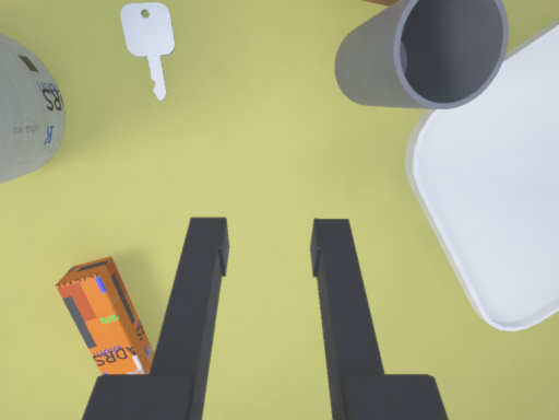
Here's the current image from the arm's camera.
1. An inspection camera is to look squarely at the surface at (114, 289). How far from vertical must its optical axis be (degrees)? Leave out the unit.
90
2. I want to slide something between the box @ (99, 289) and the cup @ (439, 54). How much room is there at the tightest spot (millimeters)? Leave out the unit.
171
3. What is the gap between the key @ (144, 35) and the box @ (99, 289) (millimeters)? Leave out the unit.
99
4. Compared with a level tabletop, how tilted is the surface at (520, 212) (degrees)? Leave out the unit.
0
